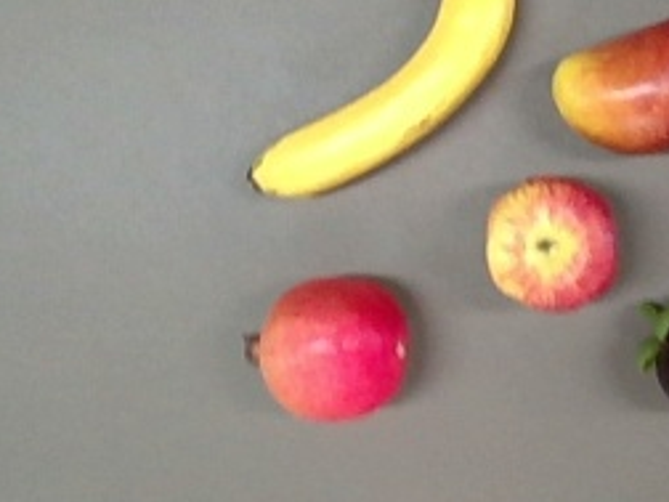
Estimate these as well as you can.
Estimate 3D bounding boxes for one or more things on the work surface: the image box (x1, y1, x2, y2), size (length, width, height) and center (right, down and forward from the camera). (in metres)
red apple: [247, 276, 409, 422]; [0.075, 0.072, 0.069]; [0.006, 0.048, 0.559] m

